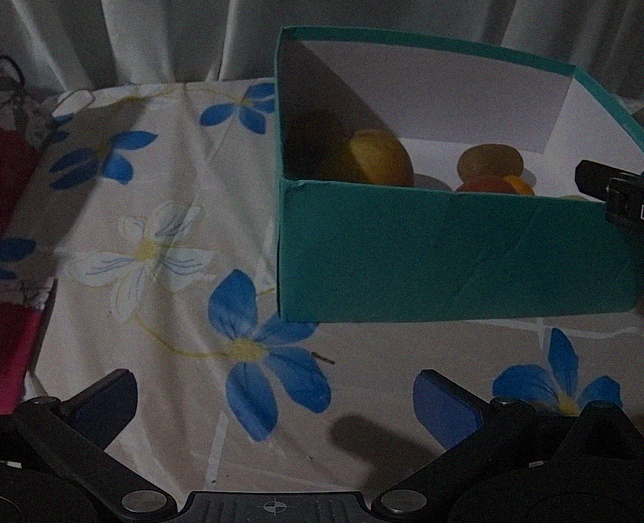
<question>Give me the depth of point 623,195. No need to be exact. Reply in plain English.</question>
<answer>In camera coordinates, point 623,195 has a depth of 155 mm.</answer>
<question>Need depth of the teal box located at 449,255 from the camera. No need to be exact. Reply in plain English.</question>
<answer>The distance between the lens and the teal box located at 449,255 is 223 mm.</answer>
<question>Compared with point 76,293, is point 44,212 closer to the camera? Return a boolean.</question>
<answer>false</answer>
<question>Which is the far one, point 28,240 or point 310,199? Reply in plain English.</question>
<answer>Ranking point 28,240 and point 310,199 by depth, the farther comes out as point 28,240.</answer>
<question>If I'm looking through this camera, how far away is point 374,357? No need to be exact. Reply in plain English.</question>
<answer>The estimated depth of point 374,357 from the camera is 256 mm.</answer>
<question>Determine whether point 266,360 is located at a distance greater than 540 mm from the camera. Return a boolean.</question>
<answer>false</answer>
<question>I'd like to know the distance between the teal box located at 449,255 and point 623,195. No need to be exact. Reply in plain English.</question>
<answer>Measured in 3D, the distance from the teal box located at 449,255 to point 623,195 is 96 mm.</answer>
